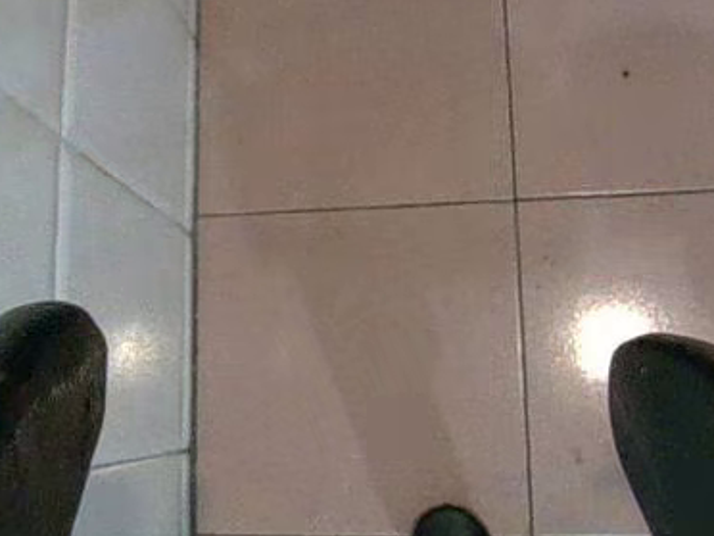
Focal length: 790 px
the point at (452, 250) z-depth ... 68.9 centimeters
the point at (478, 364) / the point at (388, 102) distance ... 24.6 centimeters
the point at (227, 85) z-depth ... 73.0 centimeters
